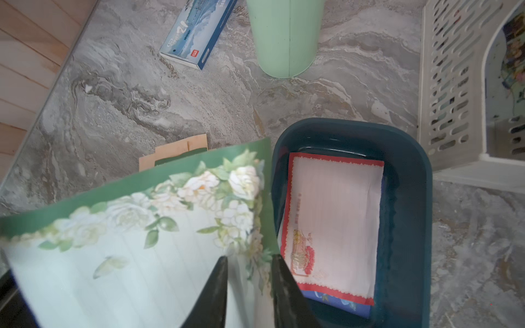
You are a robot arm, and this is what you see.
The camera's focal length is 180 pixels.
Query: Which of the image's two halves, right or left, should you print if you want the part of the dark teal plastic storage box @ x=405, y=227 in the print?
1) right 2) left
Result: 1)
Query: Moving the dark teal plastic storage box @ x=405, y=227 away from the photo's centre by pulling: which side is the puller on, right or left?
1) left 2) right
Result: 2)
